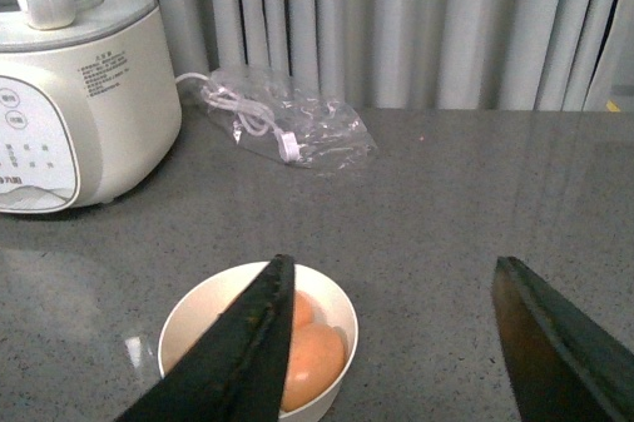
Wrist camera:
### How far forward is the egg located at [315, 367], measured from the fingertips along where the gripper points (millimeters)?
About 111 millimeters along the axis.

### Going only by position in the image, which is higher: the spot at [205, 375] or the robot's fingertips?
The robot's fingertips are higher in the image.

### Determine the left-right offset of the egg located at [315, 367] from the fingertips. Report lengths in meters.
Maybe 0.026 meters left.

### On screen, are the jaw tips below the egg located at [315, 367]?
No.

